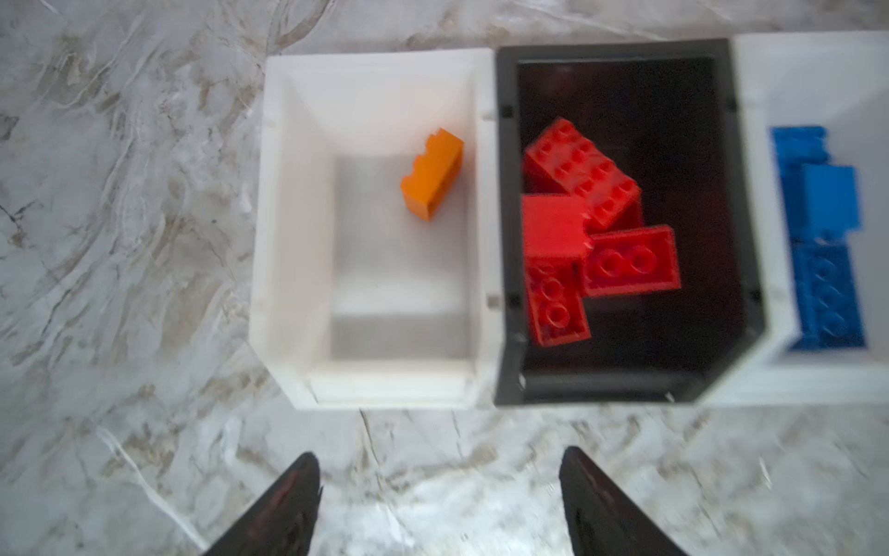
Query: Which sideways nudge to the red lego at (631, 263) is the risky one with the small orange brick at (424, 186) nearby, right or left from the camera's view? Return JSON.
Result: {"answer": "left"}
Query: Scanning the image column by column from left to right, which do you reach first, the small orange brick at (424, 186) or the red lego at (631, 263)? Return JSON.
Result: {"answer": "the small orange brick"}
